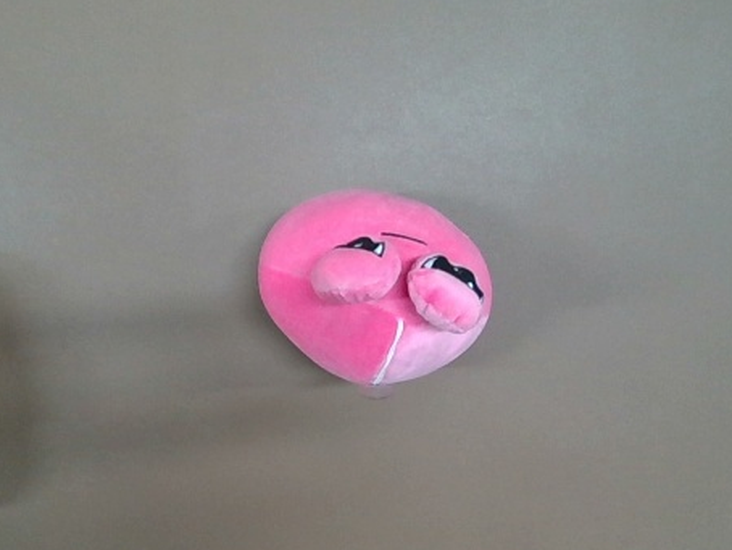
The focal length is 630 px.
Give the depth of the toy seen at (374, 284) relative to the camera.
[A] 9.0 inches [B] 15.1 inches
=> [B] 15.1 inches
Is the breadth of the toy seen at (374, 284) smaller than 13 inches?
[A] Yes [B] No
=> [A] Yes
